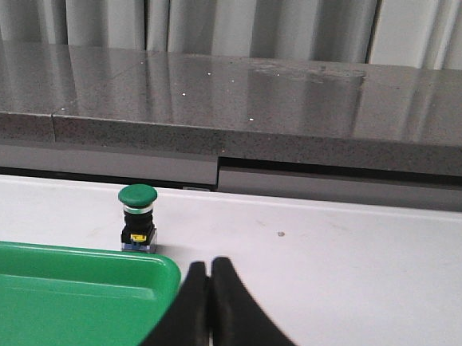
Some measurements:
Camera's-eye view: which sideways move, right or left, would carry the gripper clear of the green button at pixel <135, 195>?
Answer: right
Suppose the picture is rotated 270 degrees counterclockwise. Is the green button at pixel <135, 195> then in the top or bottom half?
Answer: top
